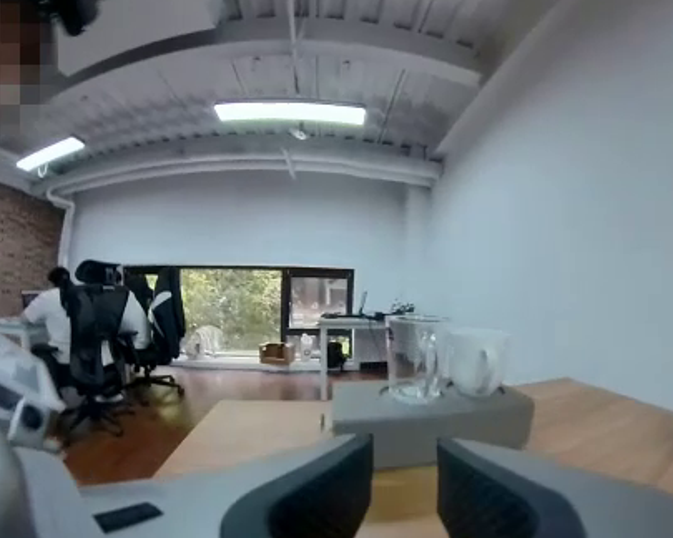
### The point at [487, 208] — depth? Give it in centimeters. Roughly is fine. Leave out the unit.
175

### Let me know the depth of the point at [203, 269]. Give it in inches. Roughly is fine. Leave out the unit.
145

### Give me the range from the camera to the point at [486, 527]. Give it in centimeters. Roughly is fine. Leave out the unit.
4

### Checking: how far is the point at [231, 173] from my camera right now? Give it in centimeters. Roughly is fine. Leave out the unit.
371

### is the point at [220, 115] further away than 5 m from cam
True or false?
False

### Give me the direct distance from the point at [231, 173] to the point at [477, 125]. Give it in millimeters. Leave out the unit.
3269

